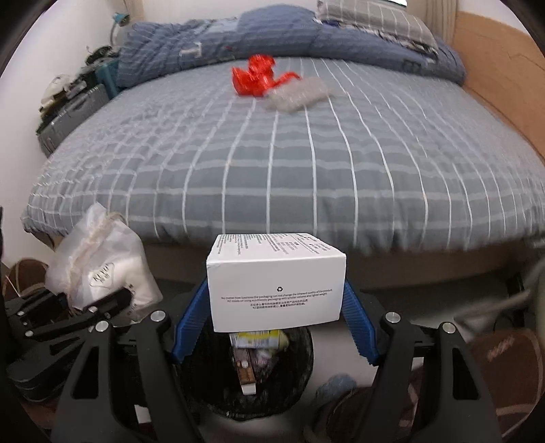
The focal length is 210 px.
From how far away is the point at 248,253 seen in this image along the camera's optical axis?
100mm

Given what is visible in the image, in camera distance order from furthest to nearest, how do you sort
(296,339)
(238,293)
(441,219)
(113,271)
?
(296,339) → (441,219) → (113,271) → (238,293)

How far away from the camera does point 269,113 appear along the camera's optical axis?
1.081ft

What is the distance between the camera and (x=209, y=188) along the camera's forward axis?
0.227 m

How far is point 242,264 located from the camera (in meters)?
0.090

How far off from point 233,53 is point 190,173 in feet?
2.990

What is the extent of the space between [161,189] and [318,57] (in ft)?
3.192

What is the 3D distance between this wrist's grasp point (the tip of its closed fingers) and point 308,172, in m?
0.139

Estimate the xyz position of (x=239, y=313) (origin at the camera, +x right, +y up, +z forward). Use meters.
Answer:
(-0.017, -0.041, 0.087)

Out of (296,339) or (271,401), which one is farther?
(296,339)

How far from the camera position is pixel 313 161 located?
0.772 ft

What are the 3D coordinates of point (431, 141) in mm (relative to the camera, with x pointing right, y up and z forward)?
(276, 145, 282)

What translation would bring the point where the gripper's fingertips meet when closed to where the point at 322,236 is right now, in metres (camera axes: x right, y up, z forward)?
(0.047, 0.021, 0.094)

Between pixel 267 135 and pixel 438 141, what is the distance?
1.019 feet

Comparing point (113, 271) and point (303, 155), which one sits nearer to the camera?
point (113, 271)

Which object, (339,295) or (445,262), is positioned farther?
(445,262)

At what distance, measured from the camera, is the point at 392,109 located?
0.351 metres

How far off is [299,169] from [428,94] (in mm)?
684

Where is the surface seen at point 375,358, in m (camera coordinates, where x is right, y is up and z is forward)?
(0.034, -0.048, 0.056)

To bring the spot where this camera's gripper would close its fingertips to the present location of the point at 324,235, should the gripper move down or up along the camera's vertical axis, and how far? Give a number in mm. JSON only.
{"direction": "up", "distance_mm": 22}

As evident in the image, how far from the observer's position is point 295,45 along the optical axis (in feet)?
2.315

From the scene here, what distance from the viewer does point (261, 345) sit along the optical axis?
46.2 centimetres

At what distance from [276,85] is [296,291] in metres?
0.403

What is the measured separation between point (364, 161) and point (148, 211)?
27.8 centimetres

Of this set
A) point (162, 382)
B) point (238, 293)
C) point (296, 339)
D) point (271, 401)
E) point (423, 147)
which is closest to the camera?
point (162, 382)

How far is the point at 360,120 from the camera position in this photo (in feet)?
1.012

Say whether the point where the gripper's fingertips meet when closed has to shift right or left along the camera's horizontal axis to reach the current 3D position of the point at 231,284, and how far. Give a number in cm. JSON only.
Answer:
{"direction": "left", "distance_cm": 2.1}
